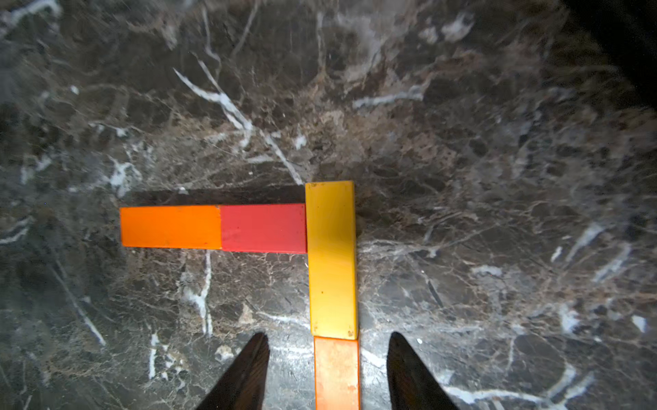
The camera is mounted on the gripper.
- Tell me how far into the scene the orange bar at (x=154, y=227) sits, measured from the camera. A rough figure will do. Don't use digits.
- Seventeen centimetres
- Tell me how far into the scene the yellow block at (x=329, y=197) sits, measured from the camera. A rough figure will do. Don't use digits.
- Fourteen centimetres
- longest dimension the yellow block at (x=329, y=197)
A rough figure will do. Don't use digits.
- Nine centimetres
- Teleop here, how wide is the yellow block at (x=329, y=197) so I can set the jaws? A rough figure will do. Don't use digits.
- Three centimetres
